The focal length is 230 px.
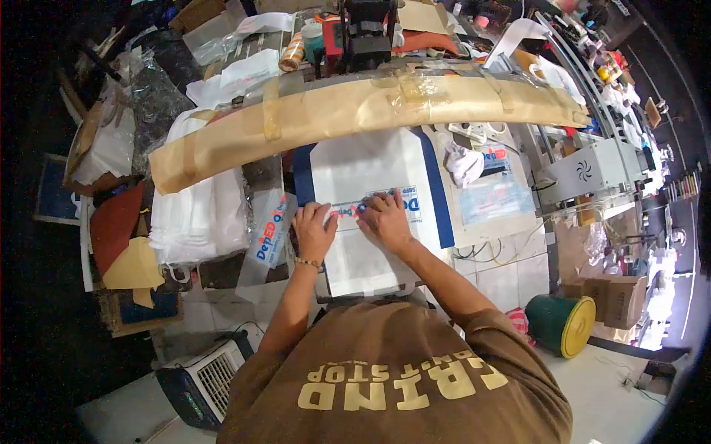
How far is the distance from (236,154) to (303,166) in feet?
1.48

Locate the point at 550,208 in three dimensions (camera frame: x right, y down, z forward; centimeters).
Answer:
(82.5, -6.5, 78.6)

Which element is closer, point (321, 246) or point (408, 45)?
point (321, 246)

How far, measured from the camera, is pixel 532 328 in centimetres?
128.9

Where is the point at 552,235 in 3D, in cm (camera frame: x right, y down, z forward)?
(145.7, 10.4, 136.8)

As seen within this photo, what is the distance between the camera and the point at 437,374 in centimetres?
22.3

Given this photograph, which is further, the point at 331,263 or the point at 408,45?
the point at 408,45

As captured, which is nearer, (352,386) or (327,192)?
(352,386)

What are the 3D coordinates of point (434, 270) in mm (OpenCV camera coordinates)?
(136, 99, 450)

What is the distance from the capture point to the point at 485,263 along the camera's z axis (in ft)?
4.28

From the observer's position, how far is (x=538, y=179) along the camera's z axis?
2.486ft

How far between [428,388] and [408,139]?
0.55 meters

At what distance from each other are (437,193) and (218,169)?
20.79 inches

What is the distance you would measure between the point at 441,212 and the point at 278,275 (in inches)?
20.17

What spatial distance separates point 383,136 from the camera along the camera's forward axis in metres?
0.58

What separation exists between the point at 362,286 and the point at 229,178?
50.2cm

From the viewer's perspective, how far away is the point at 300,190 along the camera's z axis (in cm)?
57.1

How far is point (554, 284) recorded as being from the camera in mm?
1329

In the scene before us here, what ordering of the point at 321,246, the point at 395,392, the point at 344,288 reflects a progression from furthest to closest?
the point at 344,288, the point at 321,246, the point at 395,392

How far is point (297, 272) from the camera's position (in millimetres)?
456

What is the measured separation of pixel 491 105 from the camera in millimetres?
135

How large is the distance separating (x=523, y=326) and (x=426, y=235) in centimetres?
132.4

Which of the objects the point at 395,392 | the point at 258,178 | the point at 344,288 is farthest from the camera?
the point at 258,178
